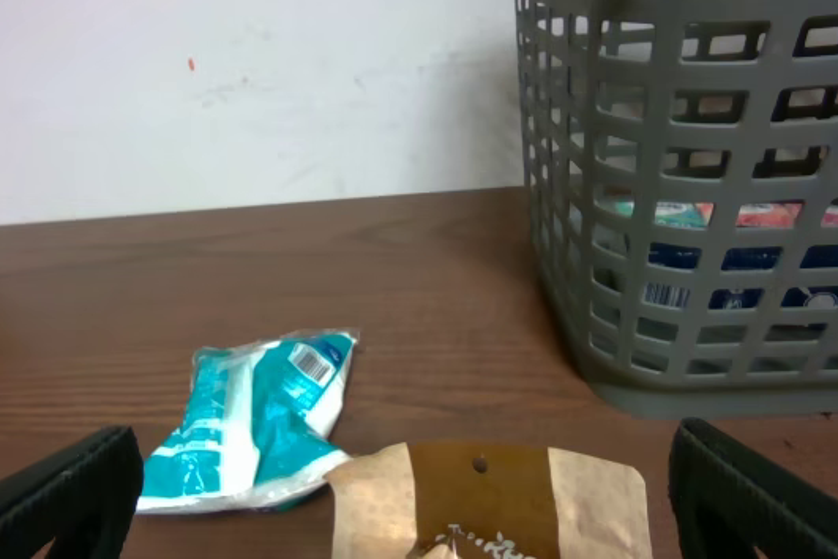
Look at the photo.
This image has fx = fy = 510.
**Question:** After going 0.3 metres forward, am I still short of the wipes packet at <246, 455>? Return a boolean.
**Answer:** False

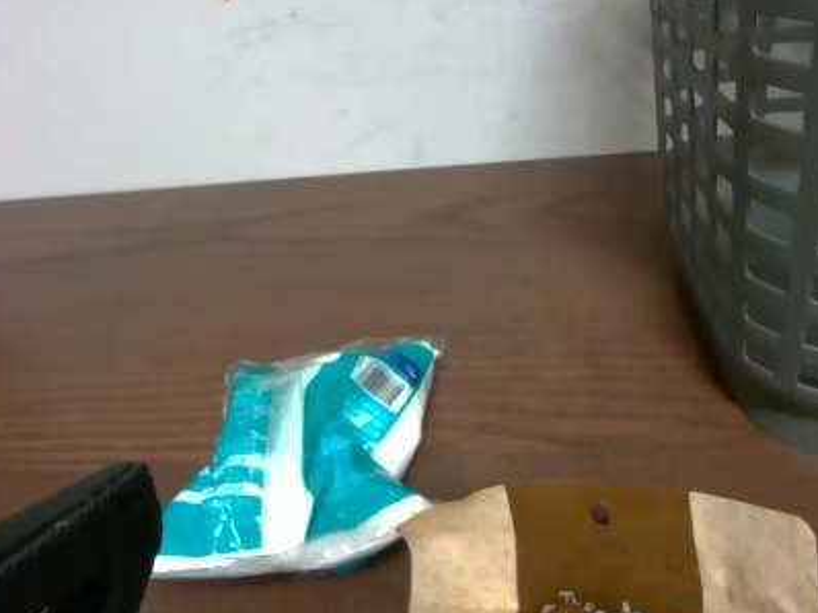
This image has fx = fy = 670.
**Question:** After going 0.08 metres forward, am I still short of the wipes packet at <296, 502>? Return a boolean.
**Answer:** True

